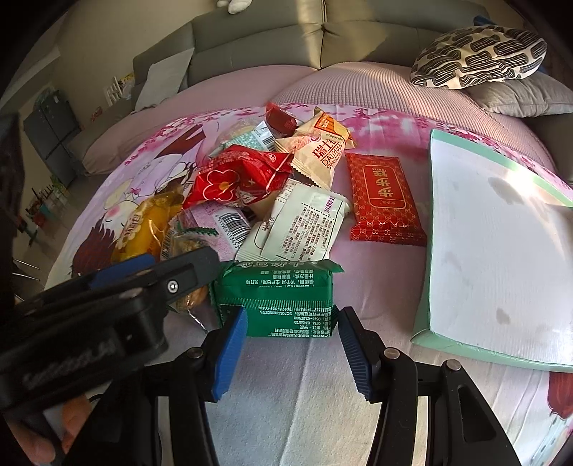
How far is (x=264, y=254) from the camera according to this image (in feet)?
0.460

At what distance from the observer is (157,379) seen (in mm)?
62

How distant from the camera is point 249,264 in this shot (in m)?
0.128

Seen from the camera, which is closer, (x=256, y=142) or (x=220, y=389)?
(x=220, y=389)

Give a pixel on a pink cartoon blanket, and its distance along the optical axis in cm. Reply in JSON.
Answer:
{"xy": [150, 157], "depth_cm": 30.4}

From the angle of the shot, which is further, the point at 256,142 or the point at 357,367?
the point at 256,142

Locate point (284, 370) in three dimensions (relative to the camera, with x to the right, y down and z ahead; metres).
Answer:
(-0.004, 0.071, 0.121)

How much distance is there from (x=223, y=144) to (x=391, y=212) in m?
0.165

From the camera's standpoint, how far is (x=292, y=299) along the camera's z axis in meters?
0.115

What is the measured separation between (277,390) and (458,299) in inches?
5.29

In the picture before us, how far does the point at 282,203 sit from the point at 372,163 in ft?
0.358

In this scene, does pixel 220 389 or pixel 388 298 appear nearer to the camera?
pixel 220 389

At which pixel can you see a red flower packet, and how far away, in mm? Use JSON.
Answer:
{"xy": [236, 179], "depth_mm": 132}

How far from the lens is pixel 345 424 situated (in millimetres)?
96

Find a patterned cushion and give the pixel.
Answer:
(476,53)

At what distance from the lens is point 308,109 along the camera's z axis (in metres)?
0.300

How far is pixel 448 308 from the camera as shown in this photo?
0.384 ft

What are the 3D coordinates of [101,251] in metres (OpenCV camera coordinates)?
(-0.251, -0.003, 0.212)

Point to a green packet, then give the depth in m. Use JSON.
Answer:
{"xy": [277, 299], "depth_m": 0.116}

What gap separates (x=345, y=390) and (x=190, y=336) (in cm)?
11.3

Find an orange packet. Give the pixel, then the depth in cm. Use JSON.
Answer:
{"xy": [143, 229], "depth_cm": 16.3}

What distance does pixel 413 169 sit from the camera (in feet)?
0.634

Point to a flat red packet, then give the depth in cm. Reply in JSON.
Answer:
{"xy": [385, 200], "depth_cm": 16.3}
